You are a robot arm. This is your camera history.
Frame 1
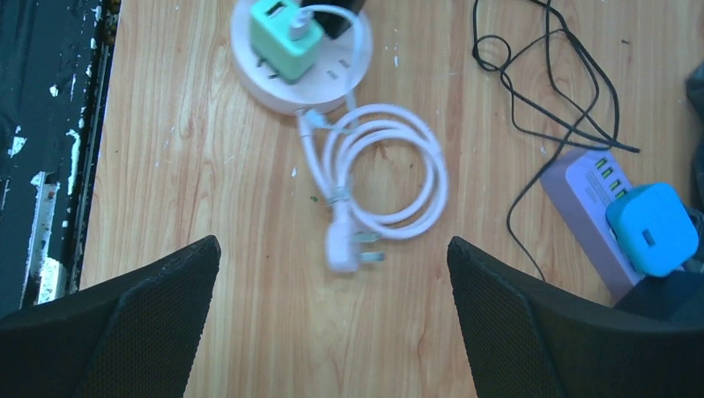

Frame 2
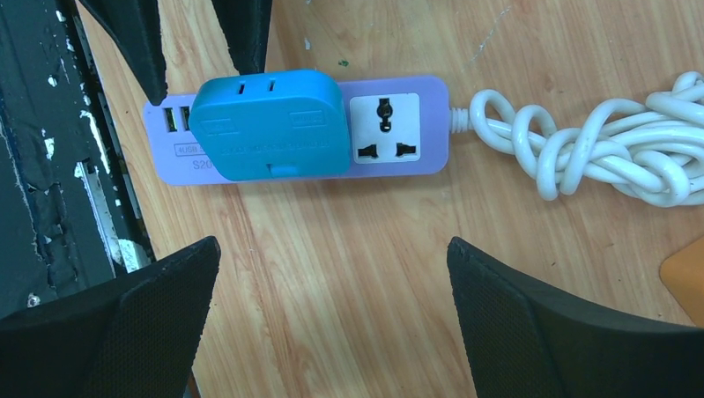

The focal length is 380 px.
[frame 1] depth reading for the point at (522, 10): 34.0cm
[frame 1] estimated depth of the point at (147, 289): 9.5cm
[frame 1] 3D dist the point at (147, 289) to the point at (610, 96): 40.8cm
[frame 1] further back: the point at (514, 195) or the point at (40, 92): The point at (514, 195)
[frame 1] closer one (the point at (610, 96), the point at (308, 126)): The point at (308, 126)
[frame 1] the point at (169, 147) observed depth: 27.2cm
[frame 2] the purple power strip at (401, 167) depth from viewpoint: 19.3cm
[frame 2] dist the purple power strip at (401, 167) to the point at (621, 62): 13.8cm
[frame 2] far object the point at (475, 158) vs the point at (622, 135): The point at (475, 158)
